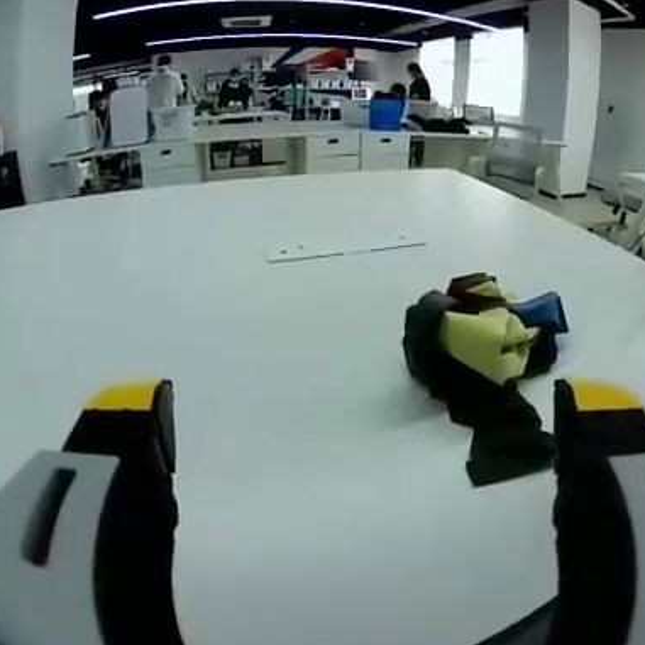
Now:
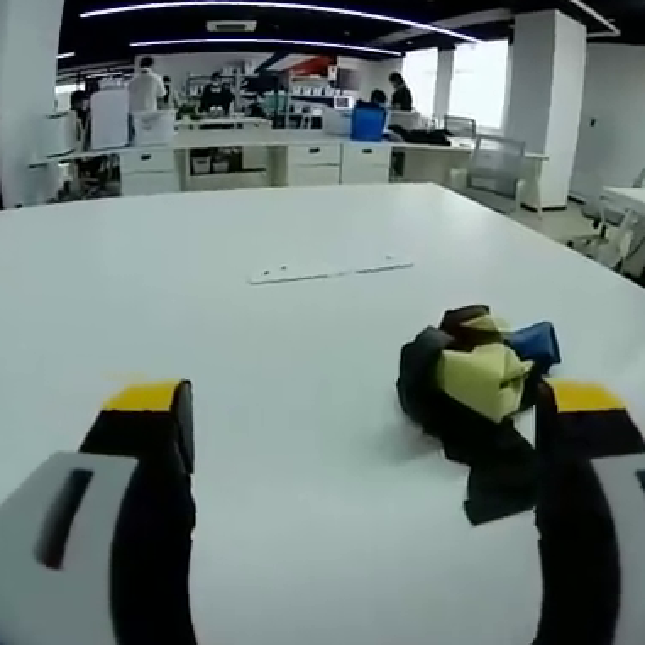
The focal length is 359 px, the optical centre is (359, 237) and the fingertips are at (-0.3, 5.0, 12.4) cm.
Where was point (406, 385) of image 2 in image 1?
[412, 347]
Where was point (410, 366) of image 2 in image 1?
[415, 327]
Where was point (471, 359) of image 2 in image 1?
[474, 321]
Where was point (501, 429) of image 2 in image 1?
[505, 391]
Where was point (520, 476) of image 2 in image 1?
[524, 438]
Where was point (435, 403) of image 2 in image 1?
[441, 366]
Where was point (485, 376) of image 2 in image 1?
[487, 338]
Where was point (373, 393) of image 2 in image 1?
[380, 360]
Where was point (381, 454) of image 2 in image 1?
[387, 417]
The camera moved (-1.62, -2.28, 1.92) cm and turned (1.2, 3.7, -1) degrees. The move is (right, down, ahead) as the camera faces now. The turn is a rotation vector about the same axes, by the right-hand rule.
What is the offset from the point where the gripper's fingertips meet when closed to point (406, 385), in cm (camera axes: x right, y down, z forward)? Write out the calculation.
Same point in image 1: (412, 347)
Lens distortion: too large to triangulate
Depth by eye ≈ 30.3 cm
Right of the camera ≈ 4.3 cm
Down from the camera ≈ 13.4 cm
Offset = (right, down, depth) − fingertips = (4.3, 13.4, 30.3) − (-0.3, 5.0, 12.4) = (4.6, 8.4, 17.9) cm
Is that point where the fingertips would close? no
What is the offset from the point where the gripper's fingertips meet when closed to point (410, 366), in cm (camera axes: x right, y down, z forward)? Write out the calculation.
Same point in image 1: (415, 327)
Lens distortion: too large to triangulate
Depth by eye ≈ 29.7 cm
Right of the camera ≈ 4.5 cm
Down from the camera ≈ 11.3 cm
Offset = (right, down, depth) − fingertips = (4.5, 11.3, 29.7) − (-0.3, 5.0, 12.4) = (4.8, 6.3, 17.3) cm
Is that point where the fingertips would close? no
